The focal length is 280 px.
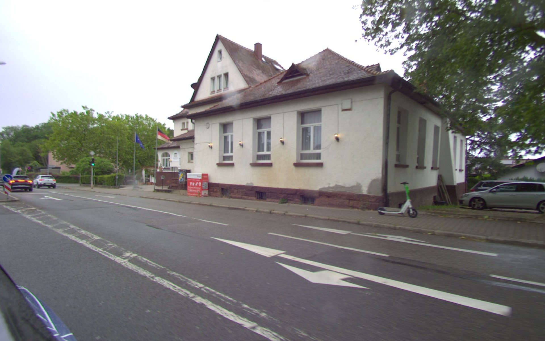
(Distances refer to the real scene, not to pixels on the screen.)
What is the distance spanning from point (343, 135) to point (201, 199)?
29.6 feet

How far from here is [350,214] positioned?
33.0ft

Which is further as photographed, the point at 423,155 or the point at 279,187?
the point at 423,155

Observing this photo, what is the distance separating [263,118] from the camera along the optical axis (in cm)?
1576

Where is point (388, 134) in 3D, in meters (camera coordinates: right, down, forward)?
(4.61, -1.30, 10.89)

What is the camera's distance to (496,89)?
452 inches

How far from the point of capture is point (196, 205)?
1413cm

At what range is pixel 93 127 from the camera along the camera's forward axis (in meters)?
43.6

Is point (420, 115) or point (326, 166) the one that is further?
point (420, 115)

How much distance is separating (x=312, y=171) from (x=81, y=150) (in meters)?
38.9

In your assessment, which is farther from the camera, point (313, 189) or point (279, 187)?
point (279, 187)

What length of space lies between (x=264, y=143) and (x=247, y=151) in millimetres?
1022

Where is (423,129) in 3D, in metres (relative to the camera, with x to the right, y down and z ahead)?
(8.30, -2.07, 15.20)

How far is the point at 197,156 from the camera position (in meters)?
19.2

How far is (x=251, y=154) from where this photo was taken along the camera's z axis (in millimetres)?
15615

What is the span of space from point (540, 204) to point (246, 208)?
520 inches

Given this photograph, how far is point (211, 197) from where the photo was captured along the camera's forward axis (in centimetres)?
1738

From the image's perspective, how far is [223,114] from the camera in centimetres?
1722

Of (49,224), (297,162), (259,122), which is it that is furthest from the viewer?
(259,122)

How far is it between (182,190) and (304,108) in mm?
11484

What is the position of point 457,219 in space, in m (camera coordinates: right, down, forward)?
(5.76, 1.47, 8.61)

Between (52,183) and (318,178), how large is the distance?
112ft

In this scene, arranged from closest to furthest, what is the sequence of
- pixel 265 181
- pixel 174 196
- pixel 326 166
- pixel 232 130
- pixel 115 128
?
pixel 326 166 → pixel 265 181 → pixel 232 130 → pixel 174 196 → pixel 115 128
